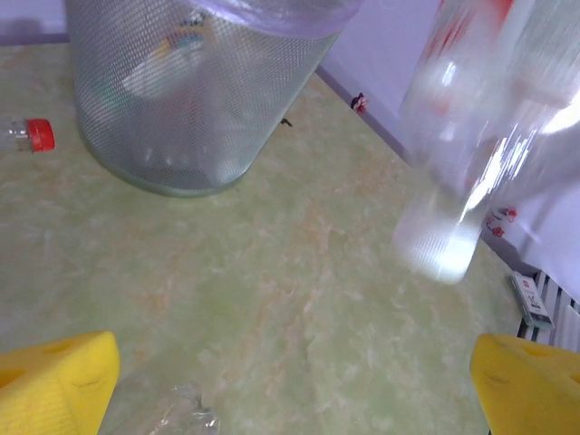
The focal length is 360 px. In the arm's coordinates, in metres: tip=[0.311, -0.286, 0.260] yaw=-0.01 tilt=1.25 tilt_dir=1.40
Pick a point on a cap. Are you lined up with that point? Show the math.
Cap: at (39, 127)
Where the gripper would land if it went straight down: below the image
Error right in the image ≈ -0.169 m
Error up in the image ≈ 0.226 m
Image right, in the arm's axes = (cos(yaw), sin(yaw)) = (cos(-0.01), sin(-0.01)) = (1.000, -0.010)
Image up, in the arm's axes = (-sin(yaw), cos(yaw)) = (0.010, 1.000)
Move = error right · image right + error up · image up = -0.169 · (1.000, -0.010) + 0.226 · (0.010, 1.000) = (-0.167, 0.228) m
Goal = tip + move = (0.311, -0.286) + (-0.167, 0.228) = (0.144, -0.058) m
Length of the move = √((-0.167)² + 0.228²) = 0.283 m
Lined up (within 0.02 m)? 0.283 ≥ 0.02, so no
